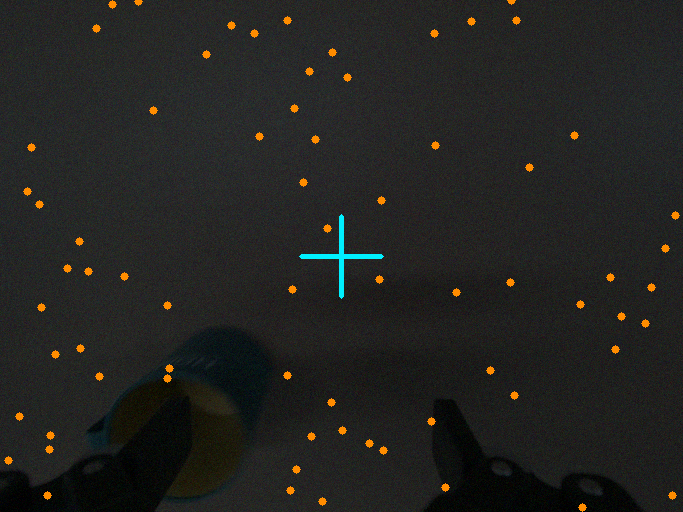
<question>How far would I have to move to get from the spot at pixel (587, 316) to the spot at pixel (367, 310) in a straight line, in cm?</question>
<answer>17.4 cm</answer>
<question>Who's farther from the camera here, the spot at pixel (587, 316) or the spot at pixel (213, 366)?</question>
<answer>the spot at pixel (587, 316)</answer>
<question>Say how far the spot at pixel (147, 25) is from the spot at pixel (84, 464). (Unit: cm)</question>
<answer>30.0 cm</answer>
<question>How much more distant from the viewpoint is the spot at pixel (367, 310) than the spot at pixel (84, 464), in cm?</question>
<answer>22.0 cm</answer>
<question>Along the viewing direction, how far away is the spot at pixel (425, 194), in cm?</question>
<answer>31.1 cm</answer>
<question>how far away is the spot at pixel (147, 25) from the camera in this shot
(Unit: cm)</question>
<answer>29.3 cm</answer>
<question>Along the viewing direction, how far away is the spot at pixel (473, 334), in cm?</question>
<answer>32.6 cm</answer>
